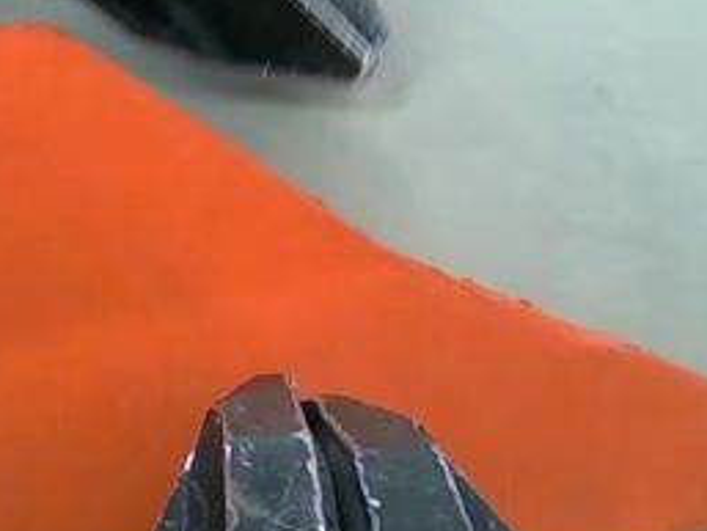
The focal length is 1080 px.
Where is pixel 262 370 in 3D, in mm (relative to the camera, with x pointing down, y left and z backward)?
(11, 10, -113)

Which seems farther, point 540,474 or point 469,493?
point 540,474

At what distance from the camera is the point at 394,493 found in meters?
0.073

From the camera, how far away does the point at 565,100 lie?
140 mm

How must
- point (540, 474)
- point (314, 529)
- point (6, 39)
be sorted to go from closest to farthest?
point (314, 529)
point (540, 474)
point (6, 39)

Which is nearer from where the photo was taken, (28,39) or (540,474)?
(540,474)

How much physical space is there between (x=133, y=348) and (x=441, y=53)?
0.060 meters

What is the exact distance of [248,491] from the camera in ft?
0.238

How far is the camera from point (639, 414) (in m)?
0.111

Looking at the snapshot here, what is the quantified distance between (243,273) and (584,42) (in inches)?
2.34

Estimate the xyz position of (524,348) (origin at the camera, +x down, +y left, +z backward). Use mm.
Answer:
(9, -18, -116)

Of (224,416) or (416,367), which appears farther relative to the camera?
(416,367)

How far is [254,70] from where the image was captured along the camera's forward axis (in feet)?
0.458

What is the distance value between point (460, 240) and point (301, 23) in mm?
31

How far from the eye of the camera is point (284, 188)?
5.04 inches

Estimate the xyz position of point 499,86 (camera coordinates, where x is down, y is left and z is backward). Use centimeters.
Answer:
(-2.3, -1.8, -14.2)

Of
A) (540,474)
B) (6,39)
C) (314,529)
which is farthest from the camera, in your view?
(6,39)

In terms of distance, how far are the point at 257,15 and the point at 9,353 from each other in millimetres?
47

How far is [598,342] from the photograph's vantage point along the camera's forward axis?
0.117 m

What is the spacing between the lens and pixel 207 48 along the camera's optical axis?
0.430 feet

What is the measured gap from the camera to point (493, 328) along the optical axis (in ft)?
0.385

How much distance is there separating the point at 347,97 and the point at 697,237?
0.045 m

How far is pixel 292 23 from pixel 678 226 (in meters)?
0.050
